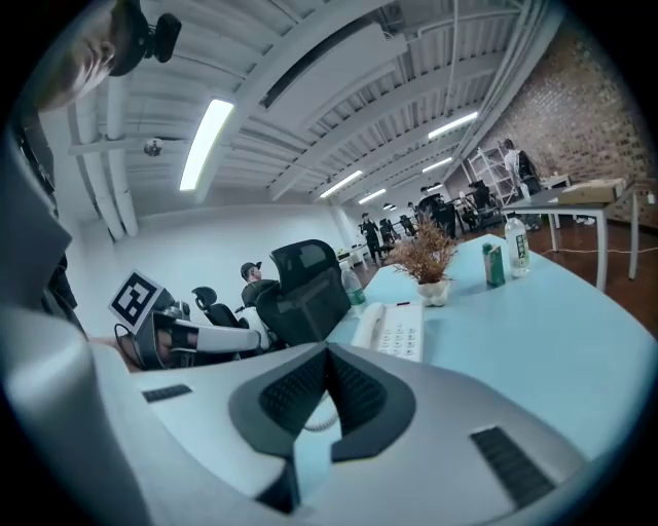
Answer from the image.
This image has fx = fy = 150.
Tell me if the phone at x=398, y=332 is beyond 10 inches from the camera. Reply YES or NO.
YES

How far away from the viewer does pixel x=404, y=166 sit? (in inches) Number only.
149.6

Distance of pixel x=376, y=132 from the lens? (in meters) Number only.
2.629

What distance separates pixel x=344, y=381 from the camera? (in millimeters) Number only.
83

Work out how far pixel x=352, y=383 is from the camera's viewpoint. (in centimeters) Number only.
7.8

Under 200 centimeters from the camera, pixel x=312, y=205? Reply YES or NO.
NO

